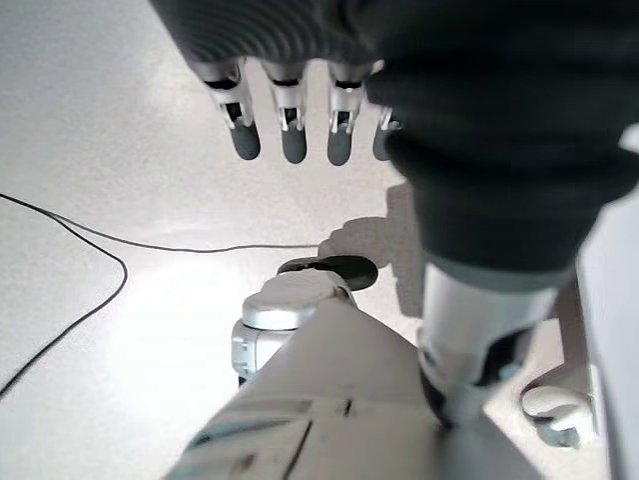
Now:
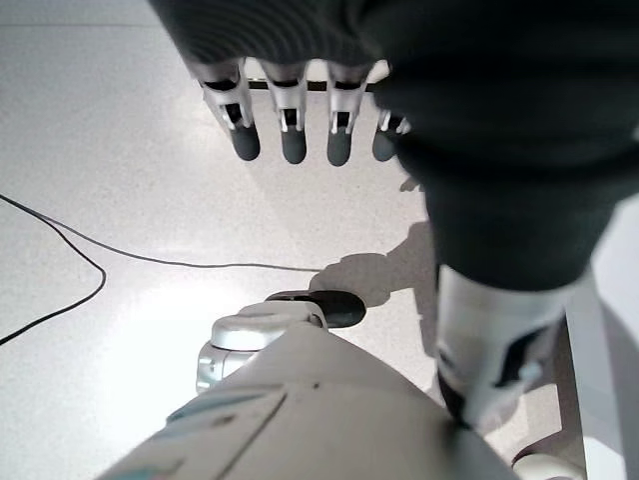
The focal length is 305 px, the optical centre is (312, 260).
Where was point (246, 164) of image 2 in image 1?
hidden
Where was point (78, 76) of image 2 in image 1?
[45, 47]
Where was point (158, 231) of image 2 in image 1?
[161, 211]
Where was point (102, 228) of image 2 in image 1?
[101, 213]
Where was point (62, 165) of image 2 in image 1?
[46, 148]
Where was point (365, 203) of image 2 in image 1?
[370, 164]
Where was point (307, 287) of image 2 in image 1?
[316, 253]
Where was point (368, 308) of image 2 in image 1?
[380, 269]
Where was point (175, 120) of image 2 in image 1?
[160, 89]
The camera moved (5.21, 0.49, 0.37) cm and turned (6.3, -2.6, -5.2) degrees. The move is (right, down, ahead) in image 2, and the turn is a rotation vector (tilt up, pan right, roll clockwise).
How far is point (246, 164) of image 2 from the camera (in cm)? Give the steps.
Same point in image 1: hidden, so can't triangulate
Depth by eye ≈ 69.3 cm
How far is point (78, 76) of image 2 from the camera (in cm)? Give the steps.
Same point in image 1: (45, 47)
Lens distortion: too large to triangulate
Depth by eye ≈ 74.1 cm
